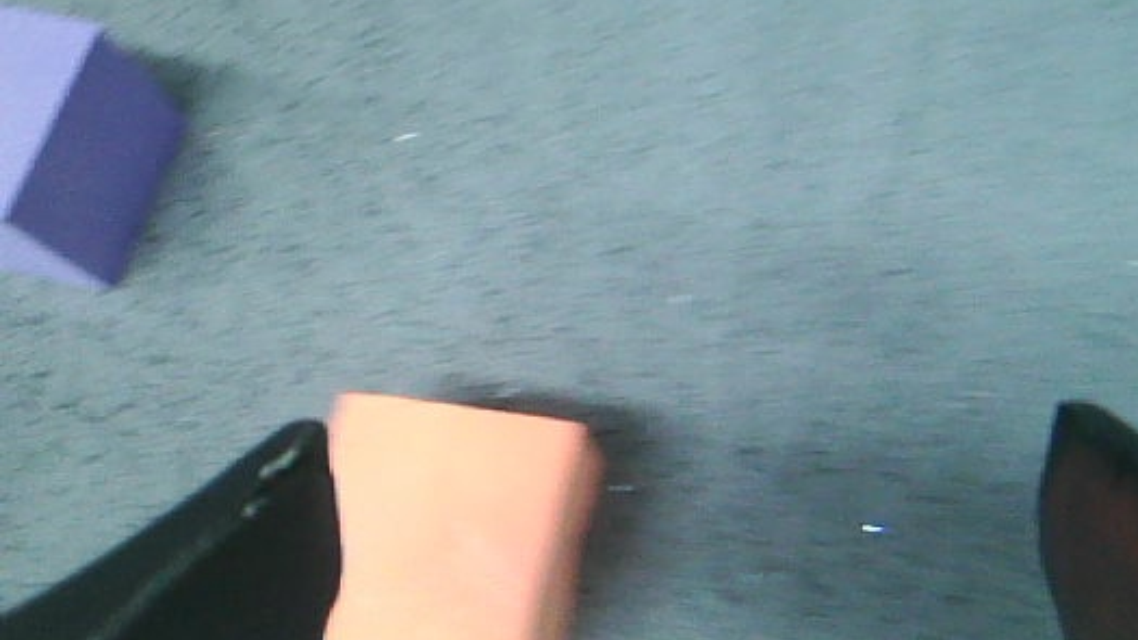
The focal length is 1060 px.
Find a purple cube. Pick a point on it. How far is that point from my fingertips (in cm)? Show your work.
Where the fingertips would meet: pixel (713, 493), depth ≈ 11.7 cm
Purple cube: pixel (89, 126), depth ≈ 30.2 cm
Ahead = object depth - fingertip depth = 30.2 - 11.7 = 18.5 cm
Right of the fingertips ≈ -17.0 cm
Down from the fingertips ≈ -5.3 cm
Straight-line distance = √(ahead² + right² + down²) = √(18.5² + (-17.0)² + (-5.3)²) = 25.7 cm
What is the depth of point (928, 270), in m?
0.338
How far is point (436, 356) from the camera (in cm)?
32.6
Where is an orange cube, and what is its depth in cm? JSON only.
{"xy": [464, 502], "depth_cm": 24.9}
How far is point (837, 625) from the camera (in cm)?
29.7
